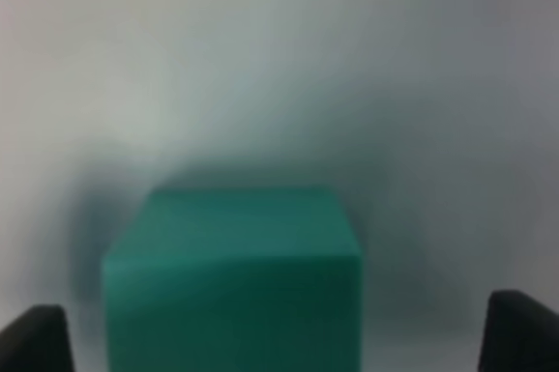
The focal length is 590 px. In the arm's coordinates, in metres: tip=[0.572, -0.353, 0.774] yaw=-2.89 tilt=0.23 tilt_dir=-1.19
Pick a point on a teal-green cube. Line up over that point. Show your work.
Teal-green cube: at (235, 296)
Going straight down, the gripper lands at: (263, 325)
Offset right in the image ≈ -0.005 m
Offset up in the image ≈ 0.013 m
Image right, in the arm's axes = (cos(yaw), sin(yaw)) = (cos(-2.89), sin(-2.89)) = (-0.969, -0.249)
Image up, in the arm's axes = (-sin(yaw), cos(yaw)) = (0.249, -0.969)
Move = offset right × image right + offset up × image up = -0.005 × (-0.969, -0.249) + 0.013 × (0.249, -0.969) = (0.008, -0.011) m
New position = tip + move = (0.572, -0.353) + (0.008, -0.011) = (0.580, -0.364) m
Length of the move = √(0.008² + (-0.011)²) = 0.014 m
Lined up to begin with (within 0.02 m)? 0.014 < 0.02, so yes
